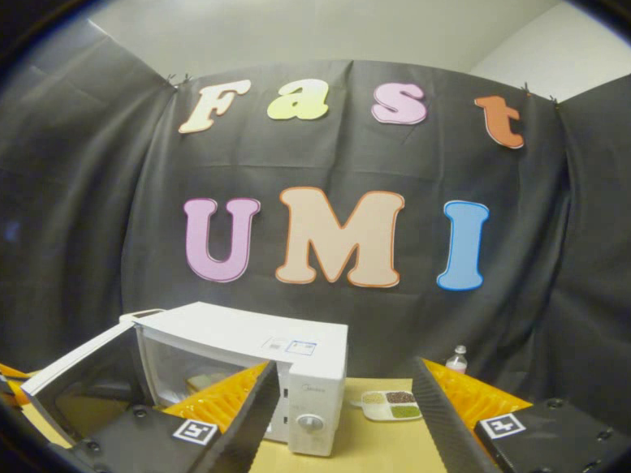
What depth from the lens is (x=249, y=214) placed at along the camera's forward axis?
808 mm

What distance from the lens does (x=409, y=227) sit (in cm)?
73.0

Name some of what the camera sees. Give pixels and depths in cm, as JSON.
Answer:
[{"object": "microwave", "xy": [276, 342], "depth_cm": 43.9}]

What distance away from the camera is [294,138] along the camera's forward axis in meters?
0.823

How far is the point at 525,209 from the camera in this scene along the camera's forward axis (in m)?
0.661

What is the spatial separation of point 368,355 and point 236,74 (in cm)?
138.8

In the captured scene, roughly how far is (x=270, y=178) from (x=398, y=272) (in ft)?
1.707

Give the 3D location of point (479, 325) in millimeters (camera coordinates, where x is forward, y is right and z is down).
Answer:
(654, 517, 318)

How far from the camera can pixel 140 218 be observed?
0.867 meters

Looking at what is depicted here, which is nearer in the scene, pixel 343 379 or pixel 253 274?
pixel 343 379

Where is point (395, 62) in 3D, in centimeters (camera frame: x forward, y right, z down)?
(81.8, 30.6, -84.9)

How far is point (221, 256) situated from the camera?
0.808 meters

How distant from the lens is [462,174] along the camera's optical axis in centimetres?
72.1

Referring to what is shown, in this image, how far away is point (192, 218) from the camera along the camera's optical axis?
828mm

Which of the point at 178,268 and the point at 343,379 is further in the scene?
the point at 178,268

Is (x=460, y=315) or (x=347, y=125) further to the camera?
(x=347, y=125)

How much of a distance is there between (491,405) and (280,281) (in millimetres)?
731

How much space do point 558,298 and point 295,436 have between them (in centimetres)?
91.0
